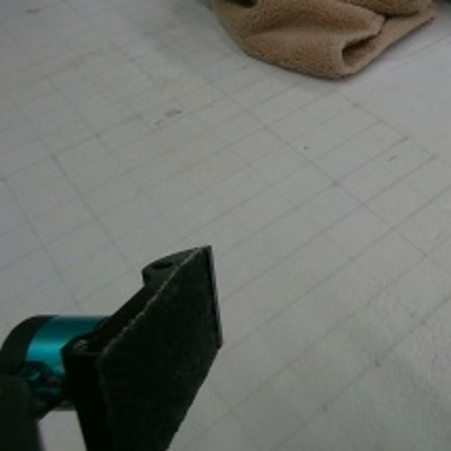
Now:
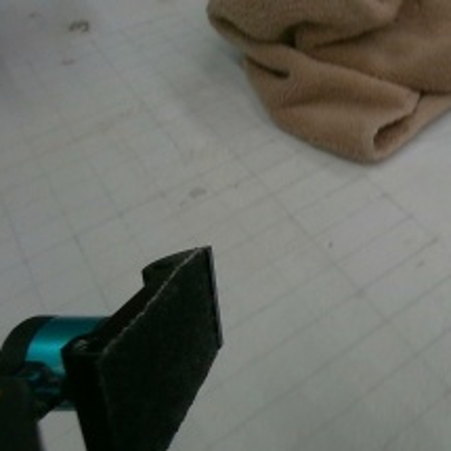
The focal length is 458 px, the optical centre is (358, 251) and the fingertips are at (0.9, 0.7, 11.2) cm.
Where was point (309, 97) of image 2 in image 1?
[277, 21]
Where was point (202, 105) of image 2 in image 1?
[173, 42]
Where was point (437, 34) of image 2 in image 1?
out of view
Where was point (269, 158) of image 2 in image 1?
[242, 81]
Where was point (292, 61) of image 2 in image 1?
out of view
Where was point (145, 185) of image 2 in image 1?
[120, 109]
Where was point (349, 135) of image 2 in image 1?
[318, 50]
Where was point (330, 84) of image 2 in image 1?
[297, 7]
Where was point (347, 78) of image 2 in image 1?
[313, 1]
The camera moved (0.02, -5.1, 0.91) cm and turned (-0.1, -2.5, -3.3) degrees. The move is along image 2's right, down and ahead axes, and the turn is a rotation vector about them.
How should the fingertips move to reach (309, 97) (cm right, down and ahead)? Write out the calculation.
Same point in image 1: (277, 21)
Lens distortion: small
Corrected for the turn = (277, 21) rotated by (0.1, 2.5, 3.3) degrees = (311, 18)
Parallax in y = 18 - 97 = -79 px
Pixels from centre = 18 - 251 = -233 px
Depth = (focal length * move down - pixels from centre * move ahead) / parallax = (458 * (-5.1) - (-233) * 0.91) / (-79) = (-2335.8 - (-212.03)) / (-79) = -2123.77 / (-79) = 26.9 cm
Right of the camera = (x - centre x) * depth / focal length = (309 - 358) * 26.9 / 458 = -2.9 cm
Down from the camera = (y - centre y) * depth / focal length = (97 - 251) * 26.9 / 458 = -9.0 cm
From the fingertips = (right, down, depth) - fingertips = (-2.9, -9.0, 26.9) - (0.9, 0.7, 11.2) = (-3.8, -9.7, 15.7) cm
Would closing now pinch that exact spot? no
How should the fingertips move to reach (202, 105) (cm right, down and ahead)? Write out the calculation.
Same point in image 1: (173, 42)
Lens distortion: small
Corrected for the turn = (173, 42) rotated by (0.1, 2.5, 3.3) degrees = (208, 35)
Parallax in y = 35 - 105 = -70 px
Pixels from centre = 35 - 251 = -216 px
Depth = (focal length * move down - pixels from centre * move ahead) / parallax = (458 * (-5.1) - (-216) * 0.91) / (-70) = (-2335.8 - (-196.56)) / (-70) = -2139.24 / (-70) = 30.6 cm
Right of the camera = (x - centre x) * depth / focal length = (202 - 358) * 30.6 / 458 = -10.4 cm
Down from the camera = (y - centre y) * depth / focal length = (105 - 251) * 30.6 / 458 = -9.8 cm
From the fingertips = (right, down, depth) - fingertips = (-10.4, -9.8, 30.6) - (0.9, 0.7, 11.2) = (-11.3, -10.5, 19.4) cm
Would closing now pinch that exact spot? no
